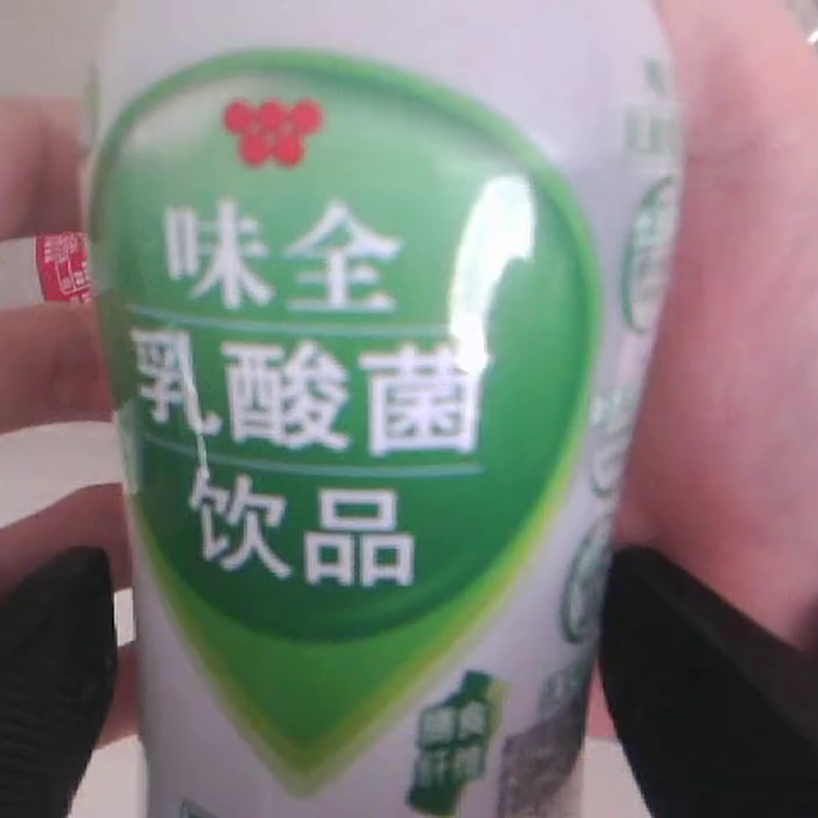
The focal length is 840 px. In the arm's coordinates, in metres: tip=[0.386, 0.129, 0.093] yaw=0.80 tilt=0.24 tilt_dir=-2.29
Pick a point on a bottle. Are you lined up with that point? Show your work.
Bottle: pixel (380, 222)
Spot straight below the gripper: (367, 612)
Gap right in the image ≈ 0.006 m
Gap up in the image ≈ 0.061 m
Image right, in the arm's axes = (cos(yaw), sin(yaw)) = (cos(0.80), sin(0.80)) = (0.697, 0.717)
Image up, in the arm's axes = (-sin(yaw), cos(yaw)) = (-0.717, 0.697)
Move = gap right × image right + gap up × image up = 0.006 × (0.697, 0.717) + 0.061 × (-0.717, 0.697) = (-0.040, 0.047) m
Goal = tip + move = (0.386, 0.129) + (-0.040, 0.047) = (0.346, 0.176) m
Distance to move = √((-0.040)² + 0.047²) = 0.062 m
Lined up (within 0.02 m)? 0.062 ≥ 0.02, so no
